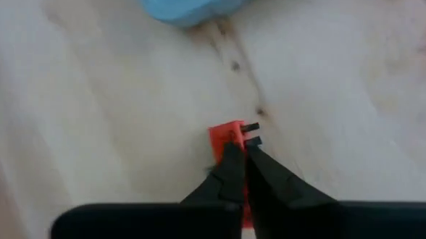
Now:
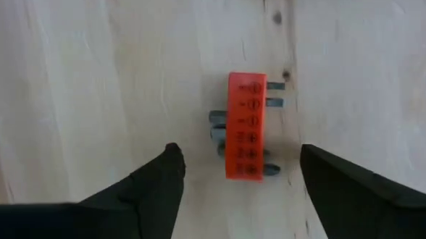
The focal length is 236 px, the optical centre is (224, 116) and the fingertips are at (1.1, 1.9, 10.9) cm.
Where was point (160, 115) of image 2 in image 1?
[159, 180]
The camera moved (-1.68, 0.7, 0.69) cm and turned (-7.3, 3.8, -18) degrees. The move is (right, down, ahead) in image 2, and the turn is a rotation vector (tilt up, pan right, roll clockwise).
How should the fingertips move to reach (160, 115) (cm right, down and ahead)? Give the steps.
In image 1: (159, 180)
Lens distortion: small
Corrected for the turn = (159, 180) rotated by (7.3, -3.8, 18) degrees = (131, 125)
Disparity in x = 131 - 160 = -29 px
Pixels from centre = 131 - 224 = -93 px
Depth = (focal length · move right - pixels from centre · move ahead) / disparity = (236 · (-1.68) - (-93) · 0.69) / (-29) = (-396.48 - (-64.17)) / (-29) = -332.31 / (-29) = 11.5 cm
Right of the camera = (x - centre x) · depth / focal length = (160 - 224) · 11.5 / 236 = -3.1 cm
Down from the camera = (y - centre y) · depth / focal length = (115 - 116) · 11.5 / 236 = 0.0 cm
Offset = (right, down, depth) - fingertips = (-3.1, 0.0, 11.5) - (1.1, 1.9, 10.9) = (-4.2, -1.9, 0.6) cm
Would closing now pinch that exact spot? maybe
